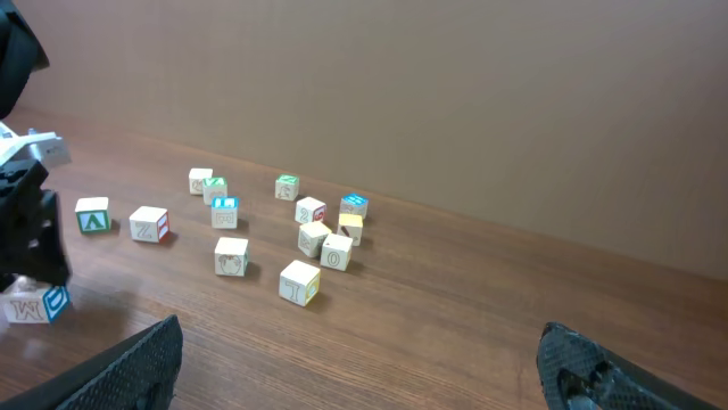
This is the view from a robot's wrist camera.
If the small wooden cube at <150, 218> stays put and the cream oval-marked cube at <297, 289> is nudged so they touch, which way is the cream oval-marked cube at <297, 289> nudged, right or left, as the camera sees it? left
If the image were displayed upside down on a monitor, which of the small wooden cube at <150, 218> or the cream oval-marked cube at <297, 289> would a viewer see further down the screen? the small wooden cube
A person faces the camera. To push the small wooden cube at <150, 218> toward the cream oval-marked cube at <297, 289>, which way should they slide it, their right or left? left
